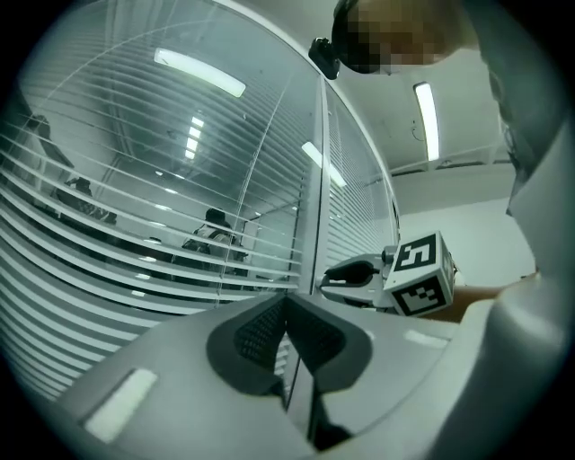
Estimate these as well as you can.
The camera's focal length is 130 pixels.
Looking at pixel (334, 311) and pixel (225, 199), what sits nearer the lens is pixel (334, 311).
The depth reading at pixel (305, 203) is 11.8 in.
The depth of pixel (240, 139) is 8.1 in.
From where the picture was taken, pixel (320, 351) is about 2.5 in away.
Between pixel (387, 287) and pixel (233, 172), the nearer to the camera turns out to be pixel (387, 287).
